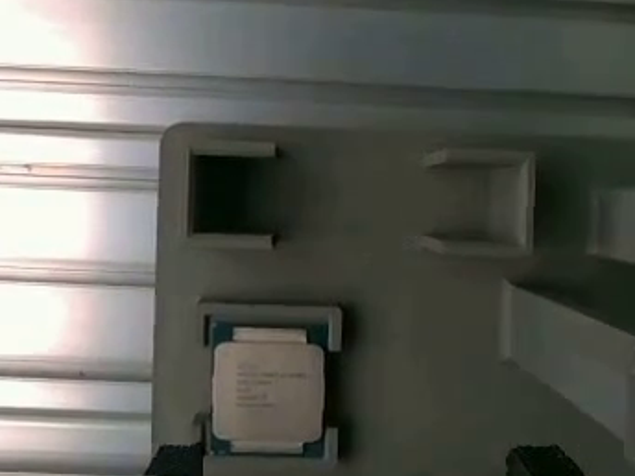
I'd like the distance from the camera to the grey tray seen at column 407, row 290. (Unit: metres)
0.300 m

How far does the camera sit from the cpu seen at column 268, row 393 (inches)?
11.3 in

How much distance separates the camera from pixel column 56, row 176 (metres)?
0.299 m

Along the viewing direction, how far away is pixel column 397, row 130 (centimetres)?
30.0 cm

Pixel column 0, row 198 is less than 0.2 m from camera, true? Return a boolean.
false

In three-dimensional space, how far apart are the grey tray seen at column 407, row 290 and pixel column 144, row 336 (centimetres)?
10.9 cm

